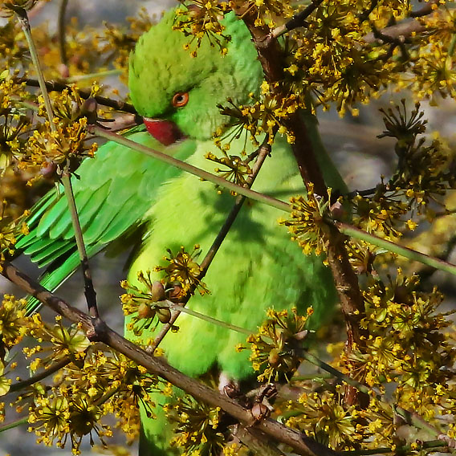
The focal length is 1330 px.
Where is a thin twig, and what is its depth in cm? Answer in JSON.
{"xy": [65, 171], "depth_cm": 48.6}
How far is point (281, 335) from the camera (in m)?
0.493
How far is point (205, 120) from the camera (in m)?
0.705
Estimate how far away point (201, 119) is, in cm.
70.5
